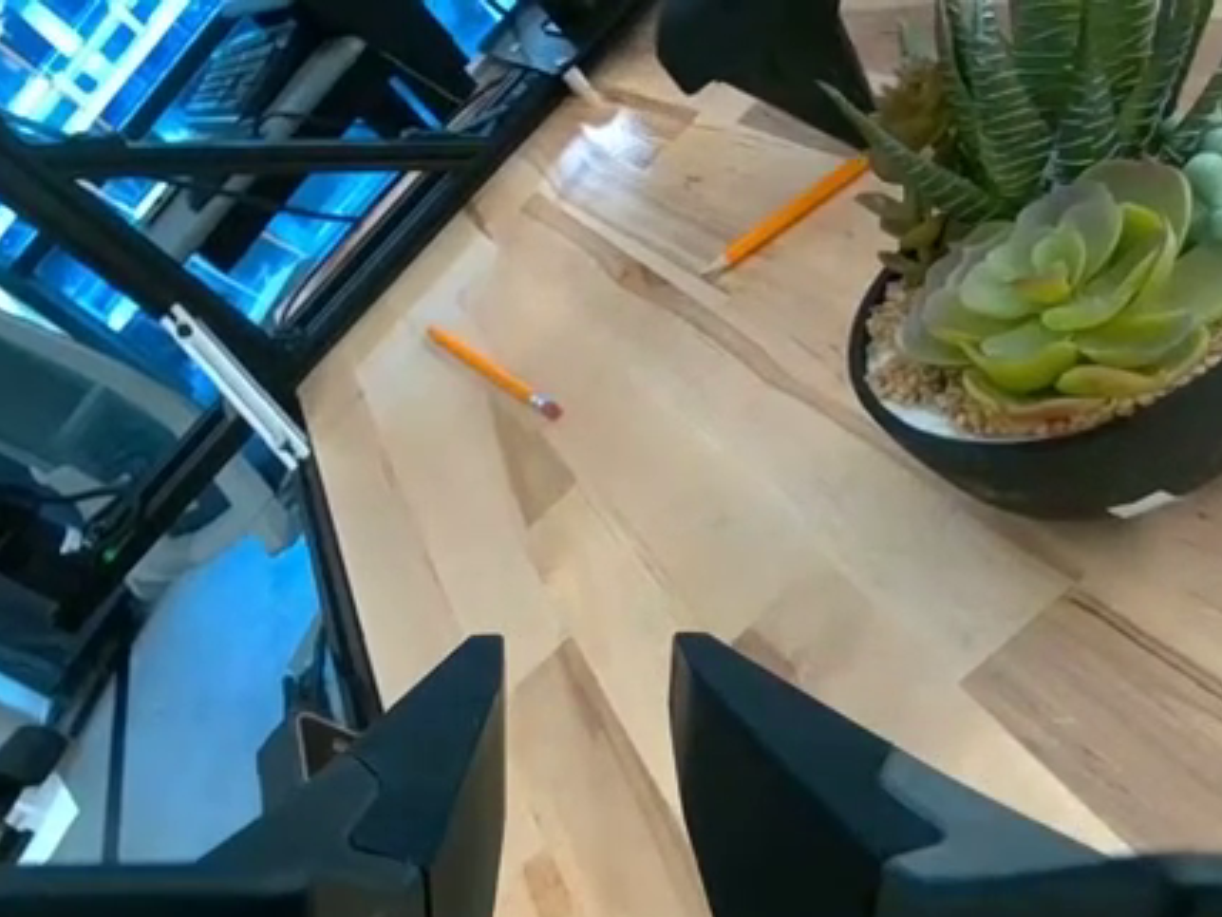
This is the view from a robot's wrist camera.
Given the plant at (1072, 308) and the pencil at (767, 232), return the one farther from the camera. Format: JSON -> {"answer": "pencil"}
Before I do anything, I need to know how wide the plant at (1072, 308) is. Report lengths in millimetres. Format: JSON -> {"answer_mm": 60}
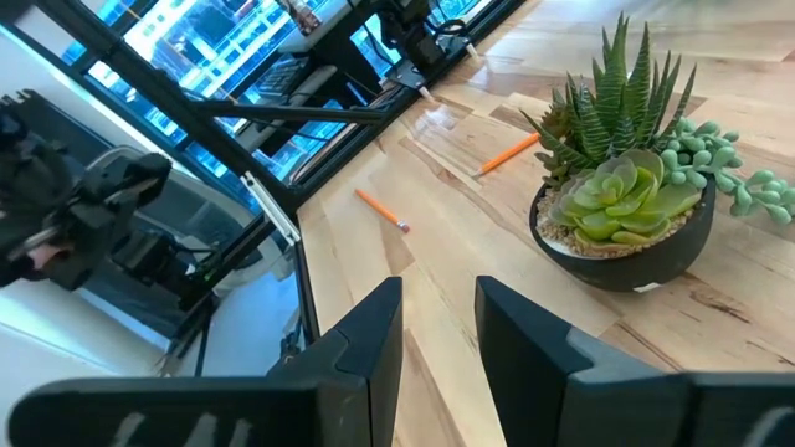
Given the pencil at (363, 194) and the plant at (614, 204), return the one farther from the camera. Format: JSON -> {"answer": "pencil"}
